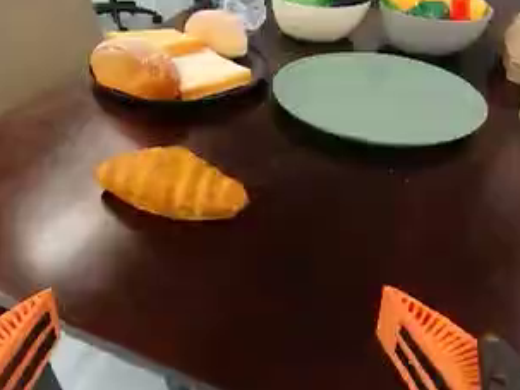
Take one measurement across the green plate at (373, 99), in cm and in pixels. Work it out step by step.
Real span ~ 24.9 cm
Edge pixels: (272, 87), (485, 113)
Span in pixels = sqrt((485 - 272)**2 + (113 - 87)**2) = 215 px
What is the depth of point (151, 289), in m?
0.30
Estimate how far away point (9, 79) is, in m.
0.78
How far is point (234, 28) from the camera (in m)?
0.62
